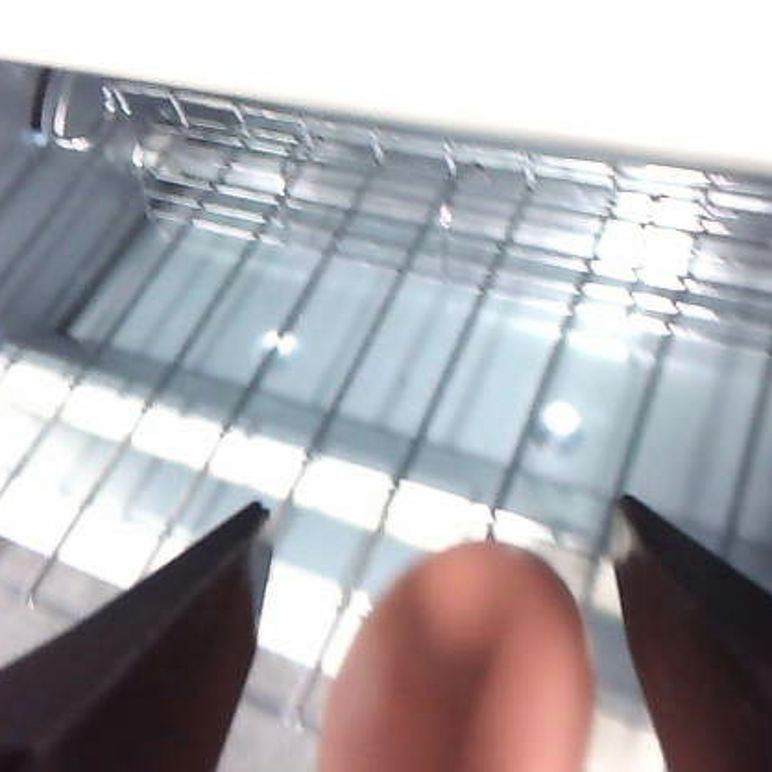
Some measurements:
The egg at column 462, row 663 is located 0.02 m from the end effector's fingertips.
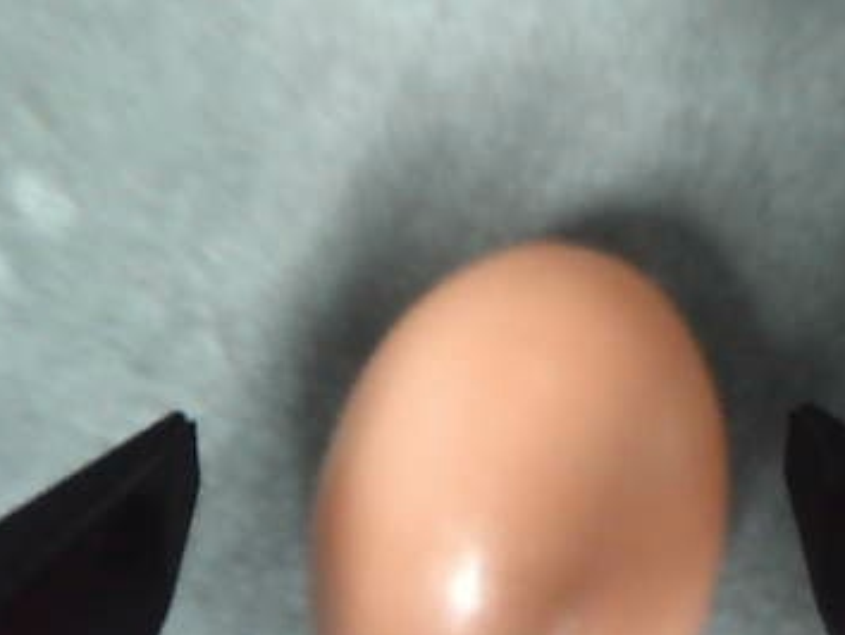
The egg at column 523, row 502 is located 0.02 m from the end effector's fingertips.
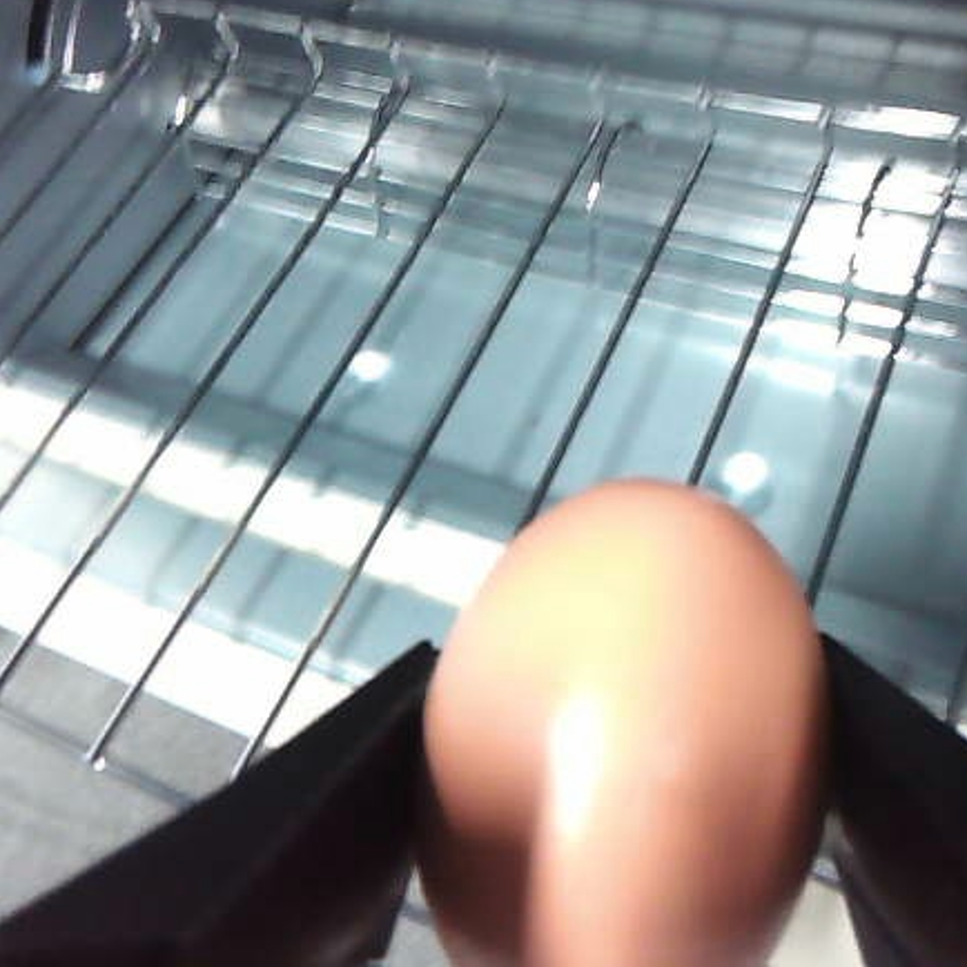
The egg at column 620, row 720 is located 0.04 m from the end effector's fingertips.
